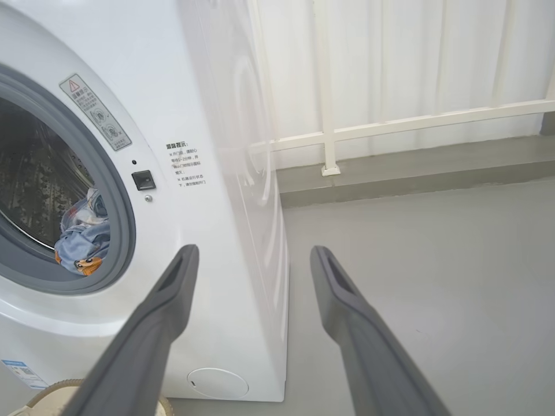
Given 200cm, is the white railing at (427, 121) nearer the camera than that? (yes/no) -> yes
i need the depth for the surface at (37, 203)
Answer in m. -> about 0.472m
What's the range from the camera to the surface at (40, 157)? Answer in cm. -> about 45.8cm
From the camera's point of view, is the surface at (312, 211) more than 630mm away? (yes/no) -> yes
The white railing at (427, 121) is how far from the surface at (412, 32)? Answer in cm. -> about 26.6cm
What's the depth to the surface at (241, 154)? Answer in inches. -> about 13.1in
